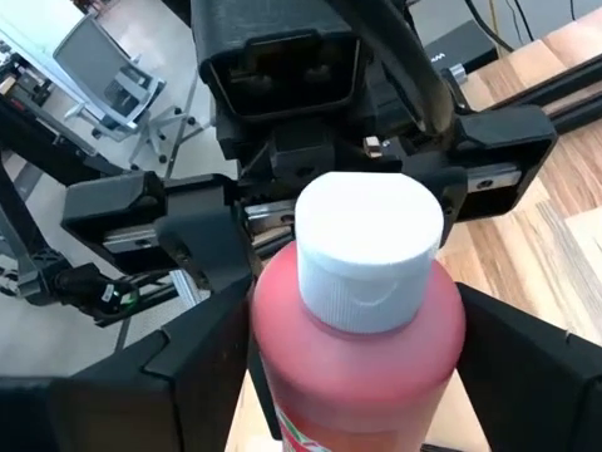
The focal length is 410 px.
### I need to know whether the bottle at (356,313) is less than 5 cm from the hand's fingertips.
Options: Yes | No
Yes

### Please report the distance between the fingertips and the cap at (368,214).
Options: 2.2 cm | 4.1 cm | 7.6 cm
4.1 cm

